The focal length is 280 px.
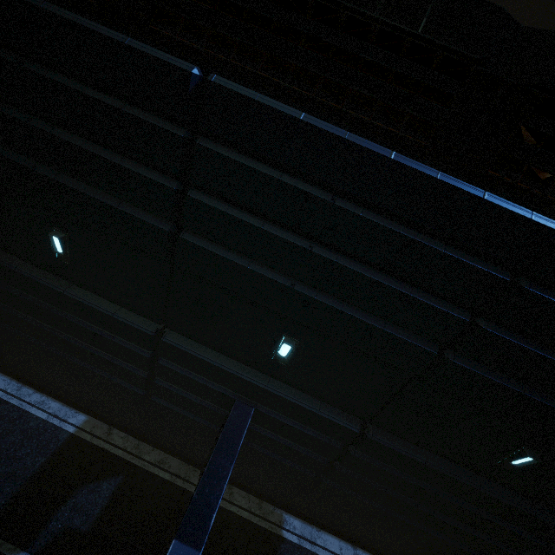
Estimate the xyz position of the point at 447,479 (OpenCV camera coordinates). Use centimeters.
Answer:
(441, 522, 718)

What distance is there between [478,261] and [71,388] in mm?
13029

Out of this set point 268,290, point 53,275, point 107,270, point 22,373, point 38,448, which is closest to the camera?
point 268,290

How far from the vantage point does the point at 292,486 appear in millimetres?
9633

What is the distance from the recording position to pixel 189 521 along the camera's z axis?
5.38 m

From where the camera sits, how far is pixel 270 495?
1030 centimetres

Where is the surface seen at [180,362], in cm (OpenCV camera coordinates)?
(-266, 233, 764)

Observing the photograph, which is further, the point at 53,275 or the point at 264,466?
the point at 264,466

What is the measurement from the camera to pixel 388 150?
4.20m

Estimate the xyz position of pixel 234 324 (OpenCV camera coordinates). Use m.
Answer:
(-1.05, 1.16, 6.80)

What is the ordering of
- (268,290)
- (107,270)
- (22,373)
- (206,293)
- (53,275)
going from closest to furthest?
(268,290)
(206,293)
(107,270)
(53,275)
(22,373)

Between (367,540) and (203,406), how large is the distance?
26.6ft

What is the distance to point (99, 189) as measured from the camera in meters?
5.75

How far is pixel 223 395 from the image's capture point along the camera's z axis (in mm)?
7871

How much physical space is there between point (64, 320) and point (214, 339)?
15.2 feet

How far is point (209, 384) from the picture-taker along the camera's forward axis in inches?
309

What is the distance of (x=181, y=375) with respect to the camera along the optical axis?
791cm

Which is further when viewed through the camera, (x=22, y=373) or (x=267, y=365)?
(x=22, y=373)

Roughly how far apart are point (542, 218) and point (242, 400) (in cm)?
752

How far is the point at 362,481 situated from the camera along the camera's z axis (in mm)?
8141

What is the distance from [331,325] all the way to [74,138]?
632 cm

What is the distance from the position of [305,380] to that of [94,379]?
23.4 ft

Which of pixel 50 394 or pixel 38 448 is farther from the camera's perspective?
pixel 50 394
